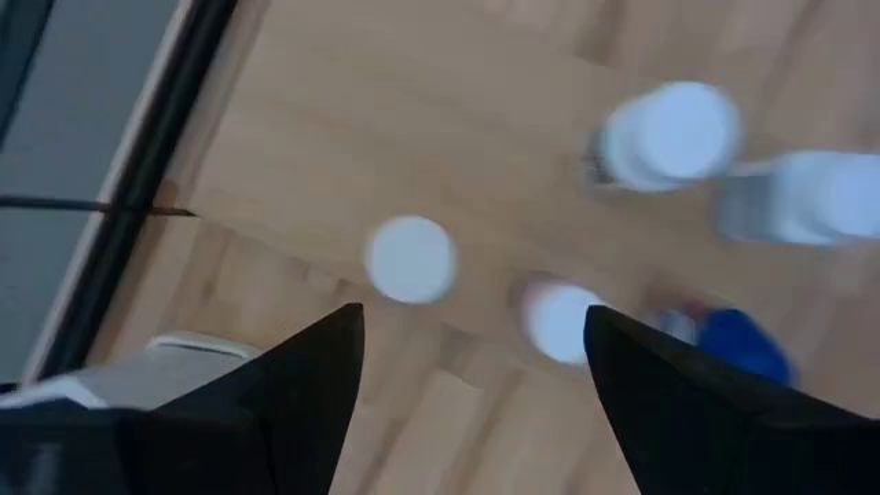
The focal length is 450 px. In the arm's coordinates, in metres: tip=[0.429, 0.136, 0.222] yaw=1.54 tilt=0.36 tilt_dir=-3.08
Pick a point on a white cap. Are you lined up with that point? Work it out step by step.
White cap: at (410, 261)
Where the gripper would land: (470, 283)
Error right in the picture ≈ -0.031 m
Error up in the picture ≈ 0.015 m
Picture right, in the arm's axes = (cos(yaw), sin(yaw)) = (cos(1.54), sin(1.54)) = (0.031, 1.000)
Picture up, in the arm's axes = (-sin(yaw), cos(yaw)) = (-1.000, 0.031)
Move = error right * picture right + error up * picture up = -0.031 * (0.031, 1.000) + 0.015 * (-1.000, 0.031) = (-0.016, -0.031) m
New position = tip + move = (0.429, 0.136) + (-0.016, -0.031) = (0.413, 0.105) m
Length of the move = sqrt((-0.016)^2 + (-0.031)^2) = 0.035 m
Lined up (within 0.02 m)? 0.035 >= 0.02, so no
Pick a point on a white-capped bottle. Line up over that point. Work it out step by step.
White-capped bottle: at (799, 198)
Where the gripper would land: (470, 283)
Error right in the picture ≈ 0.164 m
Error up in the picture ≈ 0.045 m
Picture right, in the arm's axes = (cos(yaw), sin(yaw)) = (cos(1.54), sin(1.54)) = (0.031, 1.000)
Picture up, in the arm's axes = (-sin(yaw), cos(yaw)) = (-1.000, 0.031)
Move = error right * picture right + error up * picture up = 0.164 * (0.031, 1.000) + 0.045 * (-1.000, 0.031) = (-0.040, 0.165) m
New position = tip + move = (0.429, 0.136) + (-0.040, 0.165) = (0.389, 0.301) m
Length of the move = sqrt((-0.040)^2 + 0.165^2) = 0.170 m
Lined up already (within 0.02 m)? 0.170 >= 0.02, so no
